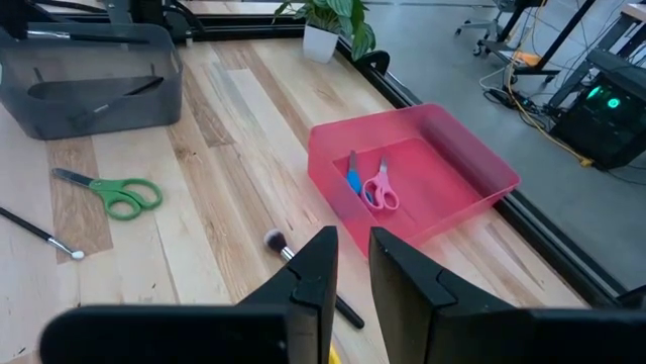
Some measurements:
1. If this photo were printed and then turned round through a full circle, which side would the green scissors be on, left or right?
Left.
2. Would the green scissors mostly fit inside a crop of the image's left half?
Yes.
